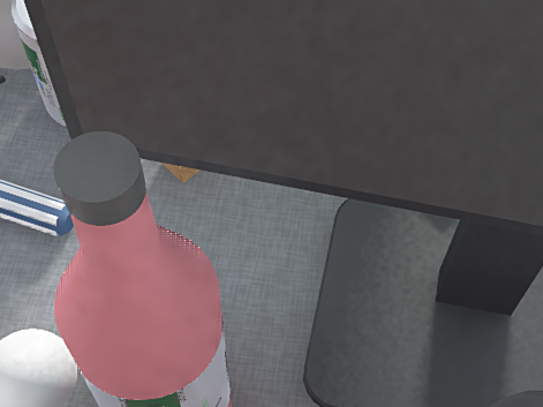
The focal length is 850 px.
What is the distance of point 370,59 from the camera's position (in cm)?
37.8

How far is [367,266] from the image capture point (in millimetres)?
612

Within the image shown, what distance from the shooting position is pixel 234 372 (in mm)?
582

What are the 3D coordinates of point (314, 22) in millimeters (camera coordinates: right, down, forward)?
(18, -78, 366)

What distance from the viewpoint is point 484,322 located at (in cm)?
59.0

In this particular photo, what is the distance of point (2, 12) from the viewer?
2.139 feet

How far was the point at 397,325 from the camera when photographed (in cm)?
58.9

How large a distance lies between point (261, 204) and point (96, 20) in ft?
0.90

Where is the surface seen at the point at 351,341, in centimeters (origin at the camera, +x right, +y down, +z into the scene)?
(5.5, 9.5, 58.3)

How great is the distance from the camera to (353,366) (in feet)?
1.88

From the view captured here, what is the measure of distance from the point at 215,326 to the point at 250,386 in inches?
7.16

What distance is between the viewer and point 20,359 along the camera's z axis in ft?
1.73

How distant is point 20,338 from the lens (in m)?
0.54

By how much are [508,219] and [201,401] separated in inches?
7.70

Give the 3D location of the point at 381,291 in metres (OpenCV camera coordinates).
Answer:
(0.078, 0.063, 0.602)
